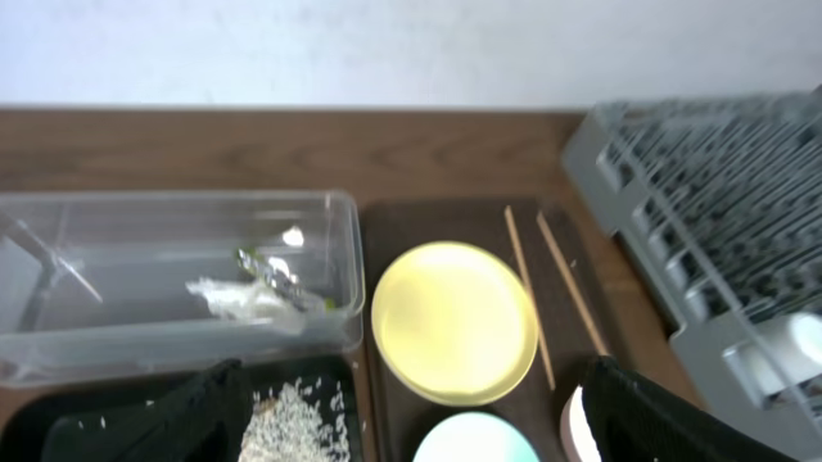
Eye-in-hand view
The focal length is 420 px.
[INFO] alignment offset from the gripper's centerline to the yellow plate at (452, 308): right: 4.3 cm, down: 21.6 cm
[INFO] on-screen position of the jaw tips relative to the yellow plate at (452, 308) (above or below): below
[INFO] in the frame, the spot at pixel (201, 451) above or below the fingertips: below
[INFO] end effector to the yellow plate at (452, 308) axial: 31.8 cm
